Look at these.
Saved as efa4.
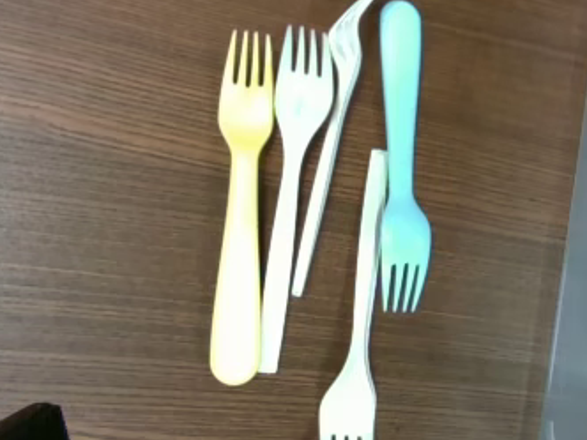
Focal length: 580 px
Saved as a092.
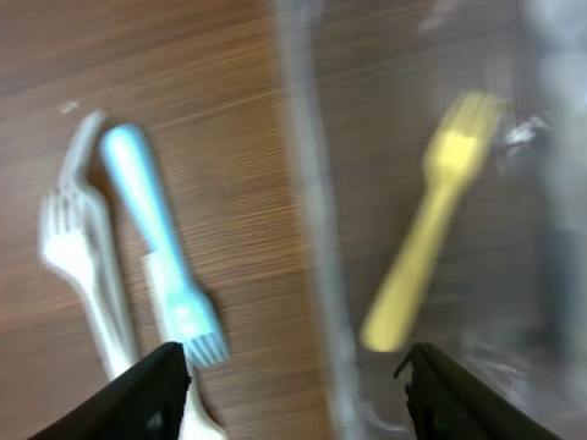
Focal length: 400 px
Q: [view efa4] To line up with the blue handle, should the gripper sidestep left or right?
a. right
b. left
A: a.
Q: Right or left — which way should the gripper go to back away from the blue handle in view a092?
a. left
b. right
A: b.
